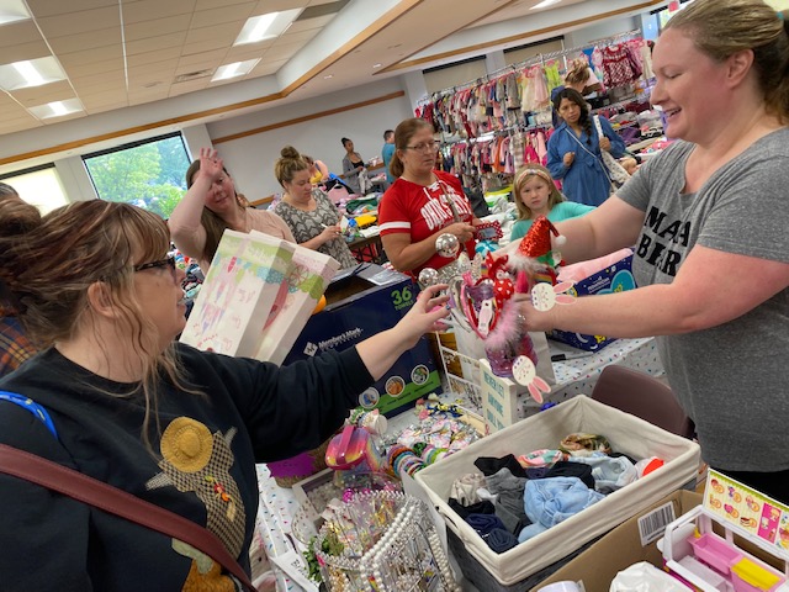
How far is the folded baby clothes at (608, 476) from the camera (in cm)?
115.1
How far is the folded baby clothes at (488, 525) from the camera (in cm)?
105.6
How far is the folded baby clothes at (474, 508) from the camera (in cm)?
110.5
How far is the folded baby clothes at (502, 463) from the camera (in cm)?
121.3
